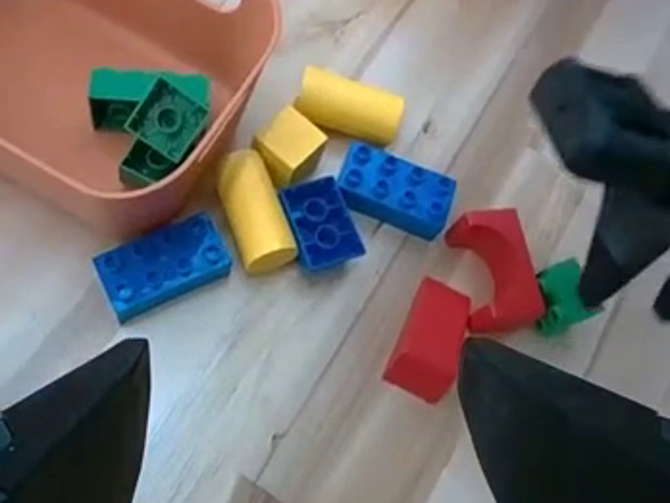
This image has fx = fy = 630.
Q: How far are the pincers' tips from the green block at (559, 276)?
(A) 13.6 centimeters (B) 26.4 centimeters
A: (B)
Q: To get the tool pointing straight at the small orange bin at (6, 6), which way do I go and by how much?
(A) right by 15.9 centimeters, then down by 7.4 centimeters (B) right by 15.9 centimeters, then up by 7.4 centimeters (C) left by 15.9 centimeters, then down by 7.4 centimeters (D) left by 15.9 centimeters, then up by 7.4 centimeters
A: (D)
Q: How much does the wrist need to advance for the fingertips to be even with the small orange bin at (6, 6)?
(A) 67.4 centimeters (B) 31.6 centimeters (C) 46.1 centimeters (D) 98.4 centimeters
A: (B)
Q: Robot, how far forward along the approach axis is the red block at (422, 367) from your fingertips?
(A) 29.7 centimeters (B) 6.3 centimeters (C) 10.5 centimeters (D) 17.7 centimeters
A: (D)
Q: how far left or right do the fingers have to go to be in line with the red block at (422, 367)
(A) right by 7.7 centimeters (B) left by 7.7 centimeters
A: (A)
